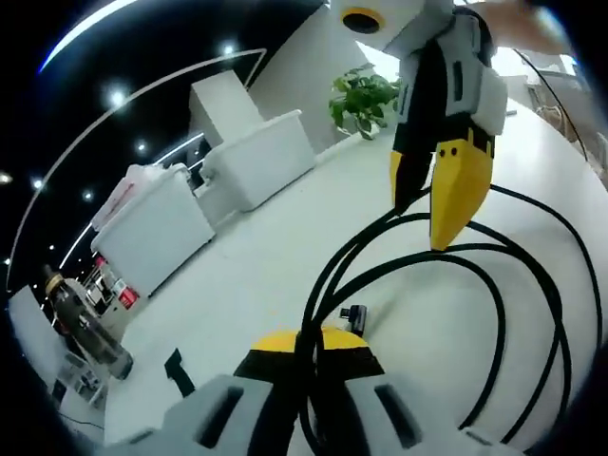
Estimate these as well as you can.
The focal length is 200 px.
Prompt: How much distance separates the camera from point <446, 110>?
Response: ~0.069 meters

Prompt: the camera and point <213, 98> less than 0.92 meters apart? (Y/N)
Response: N

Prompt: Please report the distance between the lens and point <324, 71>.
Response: ~2.150 meters

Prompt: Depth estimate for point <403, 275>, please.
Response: ~0.134 meters

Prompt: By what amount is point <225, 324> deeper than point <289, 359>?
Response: ~0.119 meters

